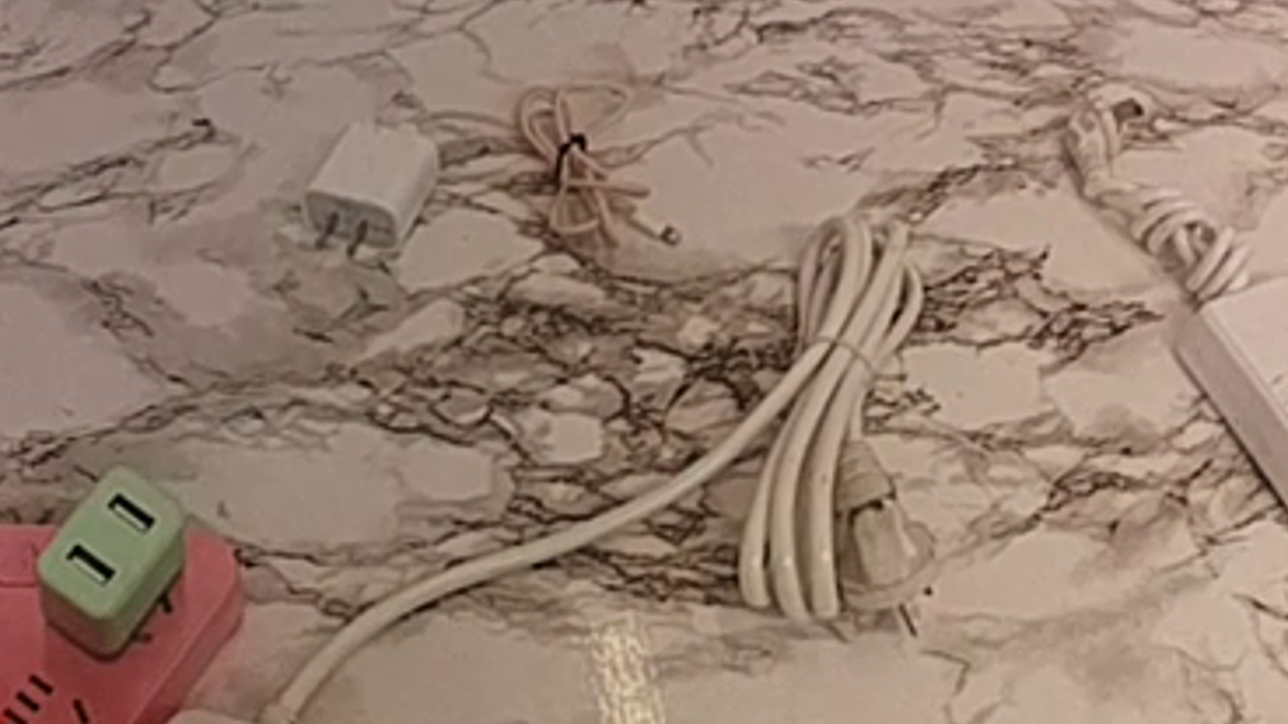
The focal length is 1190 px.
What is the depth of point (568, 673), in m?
0.347
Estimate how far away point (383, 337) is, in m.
0.434
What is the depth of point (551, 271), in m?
0.459
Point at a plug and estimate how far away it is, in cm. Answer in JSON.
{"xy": [369, 197], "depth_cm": 44.7}
